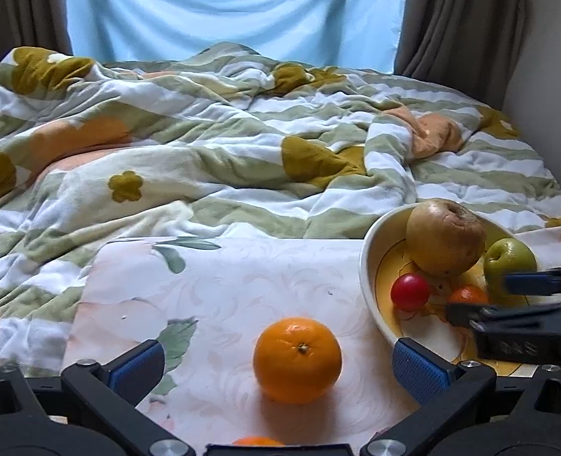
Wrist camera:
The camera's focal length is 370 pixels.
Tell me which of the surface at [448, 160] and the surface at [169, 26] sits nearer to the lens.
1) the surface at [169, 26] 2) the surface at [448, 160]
2)
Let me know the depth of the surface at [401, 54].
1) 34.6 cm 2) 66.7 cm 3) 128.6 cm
3)
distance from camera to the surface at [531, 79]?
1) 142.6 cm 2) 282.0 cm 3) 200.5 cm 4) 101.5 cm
4)
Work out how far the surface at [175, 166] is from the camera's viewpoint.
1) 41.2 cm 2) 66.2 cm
2)
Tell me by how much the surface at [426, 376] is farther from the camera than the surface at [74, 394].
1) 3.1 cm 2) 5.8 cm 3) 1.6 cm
1)
